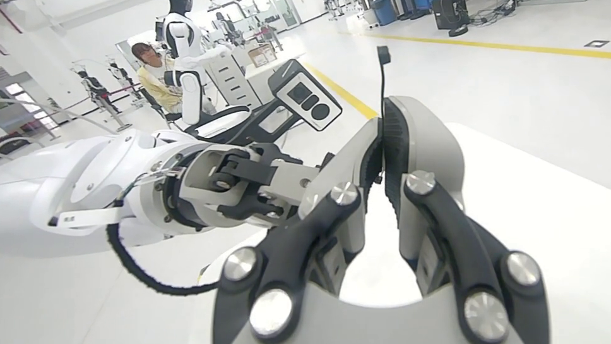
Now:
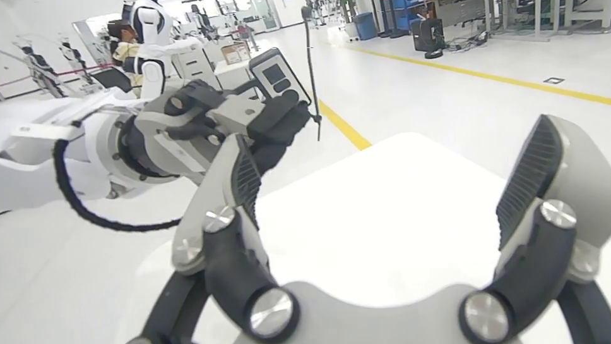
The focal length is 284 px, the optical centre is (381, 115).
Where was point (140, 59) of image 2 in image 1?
[177, 72]
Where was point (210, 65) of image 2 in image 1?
[240, 69]
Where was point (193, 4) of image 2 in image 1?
[217, 11]
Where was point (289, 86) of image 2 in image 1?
[317, 101]
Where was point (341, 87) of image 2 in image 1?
[366, 76]
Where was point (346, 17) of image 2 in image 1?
[363, 4]
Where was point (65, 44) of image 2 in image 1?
[113, 65]
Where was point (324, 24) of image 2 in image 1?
[342, 15]
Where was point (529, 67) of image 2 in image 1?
[565, 32]
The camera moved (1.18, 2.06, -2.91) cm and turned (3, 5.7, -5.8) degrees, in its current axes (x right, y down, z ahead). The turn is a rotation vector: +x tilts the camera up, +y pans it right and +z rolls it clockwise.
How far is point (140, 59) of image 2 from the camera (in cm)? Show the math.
Same point in image 1: (177, 72)
Lens distortion: small
With the camera's turn undone = (177, 72) rotated by (-3, -5.7, 5.8) degrees = (138, 61)
Parallax in x = 138 - 140 = -2 px, too small to triangulate
Estimated depth ≈ 236.1 cm
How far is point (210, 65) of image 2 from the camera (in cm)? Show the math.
Same point in image 1: (240, 69)
Lens distortion: small
With the camera's turn undone = (240, 69) rotated by (-3, -5.7, 5.8) degrees = (209, 66)
Parallax in x = 209 - 210 = -1 px, too small to triangulate
Estimated depth ≈ 287.5 cm
